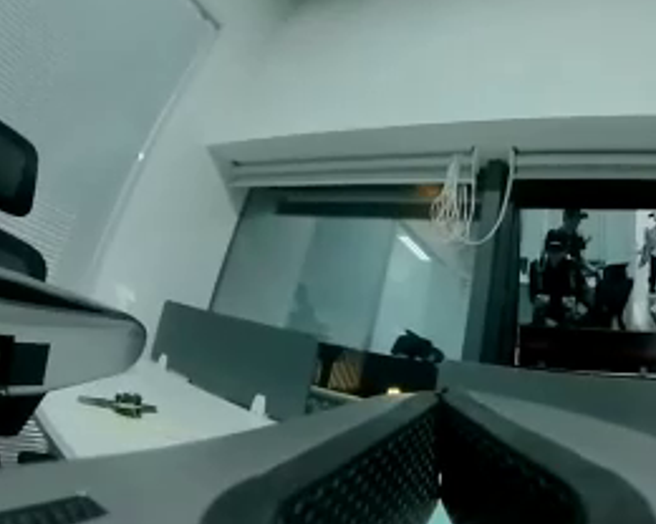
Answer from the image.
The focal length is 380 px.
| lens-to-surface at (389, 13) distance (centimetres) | 154 |
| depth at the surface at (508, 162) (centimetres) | 121 |
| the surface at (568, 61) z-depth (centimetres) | 98 |
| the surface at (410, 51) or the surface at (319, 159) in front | surface at (410, 51) |
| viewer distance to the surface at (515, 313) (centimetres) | 133 |
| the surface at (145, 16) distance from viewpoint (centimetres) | 151 |
